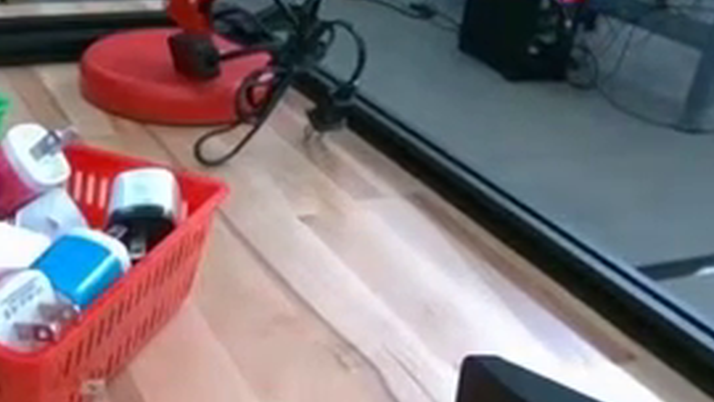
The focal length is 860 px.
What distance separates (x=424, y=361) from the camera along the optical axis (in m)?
0.385

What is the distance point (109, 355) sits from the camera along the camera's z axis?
0.316 metres

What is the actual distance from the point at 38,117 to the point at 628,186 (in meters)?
2.382

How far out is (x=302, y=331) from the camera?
0.390m

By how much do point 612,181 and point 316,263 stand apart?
2.438m

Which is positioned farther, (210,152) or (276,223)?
(210,152)

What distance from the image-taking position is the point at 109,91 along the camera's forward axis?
586 millimetres

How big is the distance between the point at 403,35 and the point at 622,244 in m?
1.864

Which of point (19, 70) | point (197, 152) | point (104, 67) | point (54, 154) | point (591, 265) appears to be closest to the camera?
point (54, 154)

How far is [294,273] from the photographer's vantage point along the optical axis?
43.4 centimetres

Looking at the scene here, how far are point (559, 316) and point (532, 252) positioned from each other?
0.178 ft

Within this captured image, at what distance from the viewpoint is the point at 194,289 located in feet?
1.332

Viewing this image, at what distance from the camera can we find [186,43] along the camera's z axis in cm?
58.8

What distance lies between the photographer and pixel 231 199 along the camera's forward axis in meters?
0.497

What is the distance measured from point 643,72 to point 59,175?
3649 mm

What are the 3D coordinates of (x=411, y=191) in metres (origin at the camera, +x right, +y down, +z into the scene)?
(0.030, -0.005, 0.543)

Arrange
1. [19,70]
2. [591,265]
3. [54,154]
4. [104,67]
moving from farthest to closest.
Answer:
[19,70], [104,67], [591,265], [54,154]

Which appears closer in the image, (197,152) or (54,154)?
(54,154)

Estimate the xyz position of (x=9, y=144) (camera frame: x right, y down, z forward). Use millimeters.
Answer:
(-143, -25, 340)

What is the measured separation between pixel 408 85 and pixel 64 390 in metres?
3.107

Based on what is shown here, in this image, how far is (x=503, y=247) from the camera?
19.36 inches

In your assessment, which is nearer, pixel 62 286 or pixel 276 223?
pixel 62 286

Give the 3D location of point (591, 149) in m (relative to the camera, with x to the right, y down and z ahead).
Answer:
(0.721, -0.157, 2.994)
